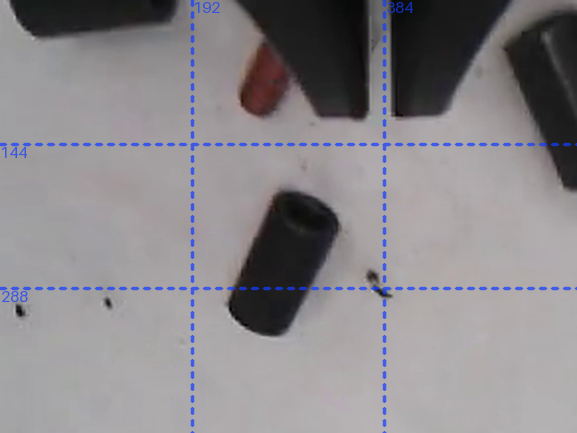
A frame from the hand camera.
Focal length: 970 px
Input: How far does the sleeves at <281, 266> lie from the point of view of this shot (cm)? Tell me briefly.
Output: Maybe 23.6 cm.
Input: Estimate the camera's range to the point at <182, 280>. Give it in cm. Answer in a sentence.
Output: The camera is 26.9 cm from the point at <182, 280>.
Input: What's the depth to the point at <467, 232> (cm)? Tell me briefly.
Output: About 23.2 cm from the camera.
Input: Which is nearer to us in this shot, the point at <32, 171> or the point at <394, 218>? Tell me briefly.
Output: The point at <394, 218>, I think.
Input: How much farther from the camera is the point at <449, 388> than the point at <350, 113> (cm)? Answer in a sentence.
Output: I'd say 13.5 cm.
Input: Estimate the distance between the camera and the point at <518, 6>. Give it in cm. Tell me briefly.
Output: About 20.9 cm from the camera.
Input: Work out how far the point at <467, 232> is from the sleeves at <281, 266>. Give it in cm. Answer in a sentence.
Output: It comes to 4.5 cm.
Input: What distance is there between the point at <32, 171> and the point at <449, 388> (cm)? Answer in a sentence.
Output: I get 12.6 cm.
